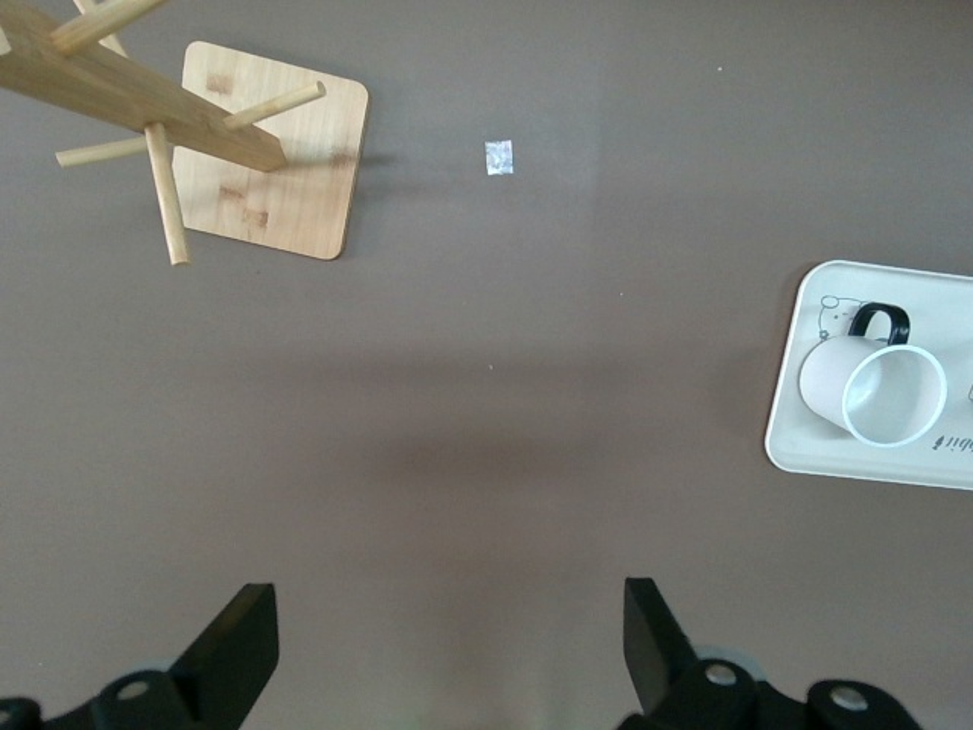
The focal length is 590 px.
Query: Tell me the width of the cup in the real world. (in millimetres) Return JSON.
Result: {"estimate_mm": 94}
Query: Which is farther away in this picture, the tray located at (806,444) or the black loop handle? Return JSON.
Result: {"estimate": "tray"}
Query: Estimate the camera's range to the cup. (in millimetres) Return JSON.
Result: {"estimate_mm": 601}
